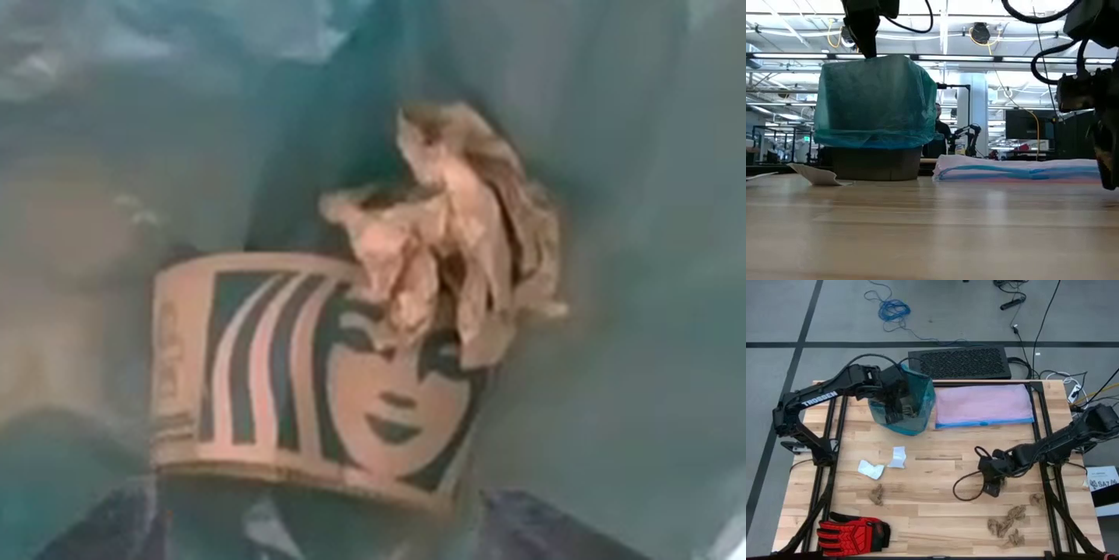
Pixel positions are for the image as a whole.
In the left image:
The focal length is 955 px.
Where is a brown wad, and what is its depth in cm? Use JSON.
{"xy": [447, 227], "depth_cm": 23.2}
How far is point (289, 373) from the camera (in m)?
0.25
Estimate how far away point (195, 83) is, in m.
0.19
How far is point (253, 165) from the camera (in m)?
0.23
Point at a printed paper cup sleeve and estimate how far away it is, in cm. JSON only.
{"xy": [315, 388], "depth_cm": 24.9}
